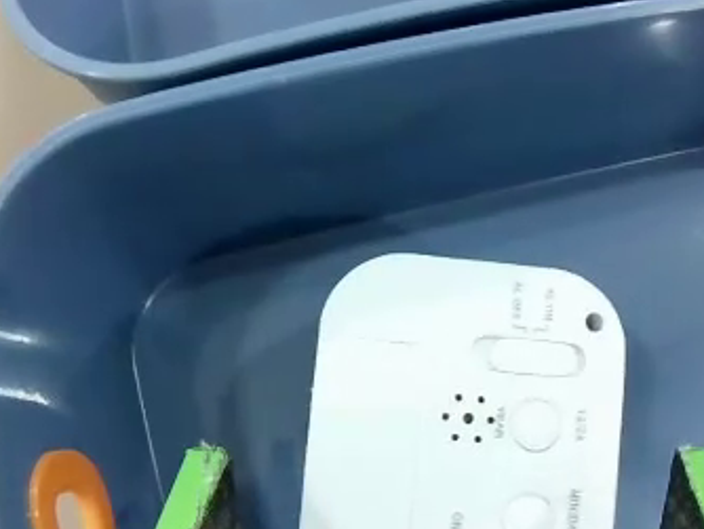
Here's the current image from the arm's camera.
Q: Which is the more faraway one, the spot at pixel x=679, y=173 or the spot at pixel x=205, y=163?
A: spot at pixel x=679, y=173
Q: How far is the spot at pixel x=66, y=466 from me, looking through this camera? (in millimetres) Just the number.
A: 156
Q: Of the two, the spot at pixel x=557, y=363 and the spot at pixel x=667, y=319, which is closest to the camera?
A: spot at pixel x=557, y=363
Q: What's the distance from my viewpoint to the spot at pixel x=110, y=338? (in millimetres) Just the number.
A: 203
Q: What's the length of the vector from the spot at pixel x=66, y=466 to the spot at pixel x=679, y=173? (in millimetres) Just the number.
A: 197
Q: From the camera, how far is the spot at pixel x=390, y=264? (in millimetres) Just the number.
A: 172
